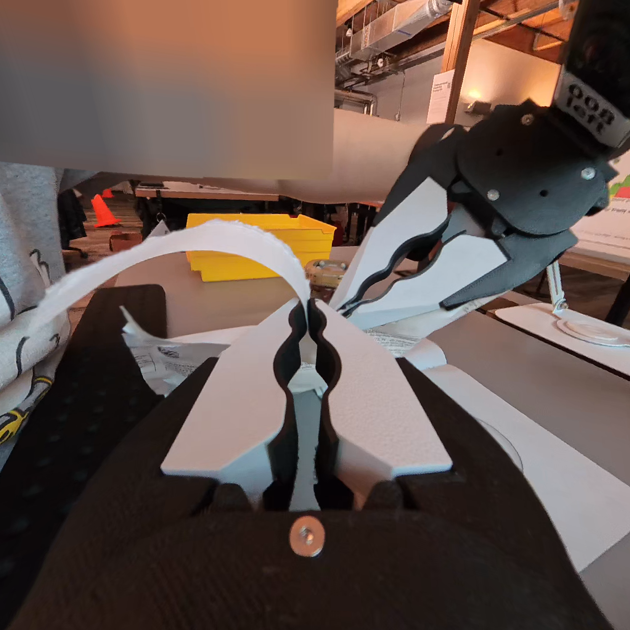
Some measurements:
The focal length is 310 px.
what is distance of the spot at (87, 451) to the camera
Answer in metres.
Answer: Estimated at 0.206 m.
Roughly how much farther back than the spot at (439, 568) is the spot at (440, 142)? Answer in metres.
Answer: 0.128 m, approximately.
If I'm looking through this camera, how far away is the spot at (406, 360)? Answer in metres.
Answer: Looks like 0.091 m.
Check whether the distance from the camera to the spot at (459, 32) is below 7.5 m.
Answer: yes
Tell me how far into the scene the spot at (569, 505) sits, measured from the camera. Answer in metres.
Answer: 0.214 m, roughly.
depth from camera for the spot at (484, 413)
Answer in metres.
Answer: It's roughly 0.297 m from the lens.
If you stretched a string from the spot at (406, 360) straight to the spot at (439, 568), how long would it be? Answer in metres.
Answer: Roughly 0.053 m.
